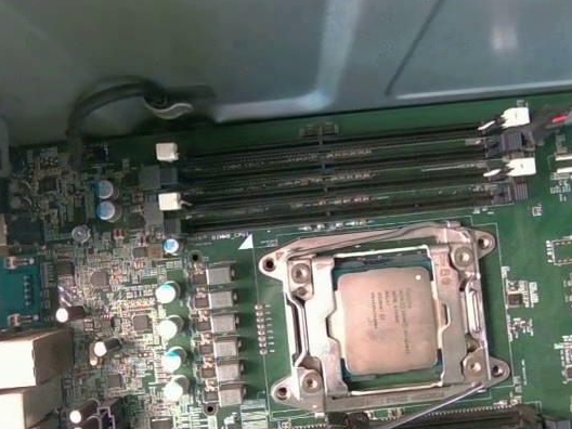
Query: How far is the cpu cover @ column 313, row 329 from pixel column 515, row 239 in metres?
Result: 0.096 meters
Query: Estimate how far from the lens the cpu cover @ column 313, row 329 is. In metres, please.
Result: 0.178 meters
Query: How much distance lies between pixel column 559, row 152 and pixel column 113, row 152, point to point in metres?
Result: 0.197 meters
Query: Compute the depth of pixel column 414, row 91 in camera coordinates. In metres, please.
Result: 0.179 meters
Query: Say how far pixel column 541, row 154 is from pixel column 414, row 91. In metres, please.
Result: 0.065 meters
Query: What distance is pixel column 224, row 129 from the camera at in metres?
Result: 0.192 meters
